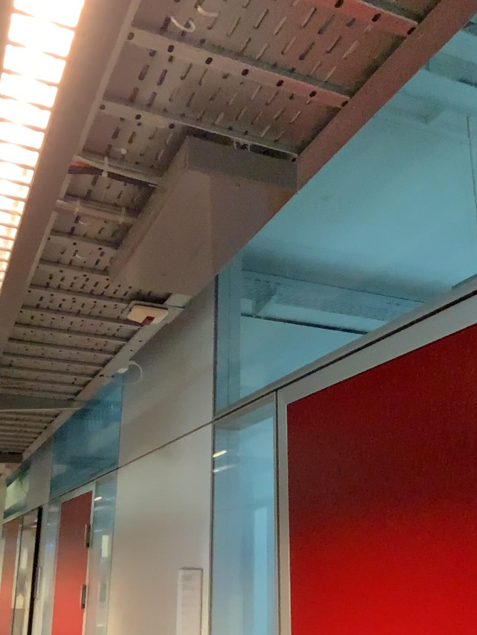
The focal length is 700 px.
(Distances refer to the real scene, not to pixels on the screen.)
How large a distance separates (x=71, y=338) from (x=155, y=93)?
1.14 m

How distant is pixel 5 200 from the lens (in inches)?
45.2

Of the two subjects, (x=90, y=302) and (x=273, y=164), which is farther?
(x=90, y=302)

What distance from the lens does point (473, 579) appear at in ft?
3.53

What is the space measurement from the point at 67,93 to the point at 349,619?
110 centimetres

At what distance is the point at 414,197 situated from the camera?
289cm

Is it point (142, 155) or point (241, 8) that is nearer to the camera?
point (241, 8)

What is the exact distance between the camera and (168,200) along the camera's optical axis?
111 cm

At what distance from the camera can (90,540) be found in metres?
4.05

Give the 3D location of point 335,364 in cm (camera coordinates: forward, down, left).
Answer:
(157, 11, -22)

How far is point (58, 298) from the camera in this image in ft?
5.53

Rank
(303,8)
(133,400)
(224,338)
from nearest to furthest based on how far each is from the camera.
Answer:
1. (303,8)
2. (224,338)
3. (133,400)

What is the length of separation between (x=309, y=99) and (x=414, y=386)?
587mm

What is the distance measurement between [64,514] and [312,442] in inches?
121

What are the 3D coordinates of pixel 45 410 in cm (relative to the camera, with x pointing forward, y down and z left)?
(285, 38, 78)

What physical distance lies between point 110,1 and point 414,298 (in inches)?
116

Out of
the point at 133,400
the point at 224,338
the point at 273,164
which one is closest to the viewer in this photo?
the point at 273,164

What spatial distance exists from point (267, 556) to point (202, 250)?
3.85 feet

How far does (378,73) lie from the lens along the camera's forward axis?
3.01ft

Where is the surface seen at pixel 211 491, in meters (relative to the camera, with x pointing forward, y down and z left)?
(2.18, 0.55, 0.08)

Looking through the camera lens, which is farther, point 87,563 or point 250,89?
point 87,563

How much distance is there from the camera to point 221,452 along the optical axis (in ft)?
7.29

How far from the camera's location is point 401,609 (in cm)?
123
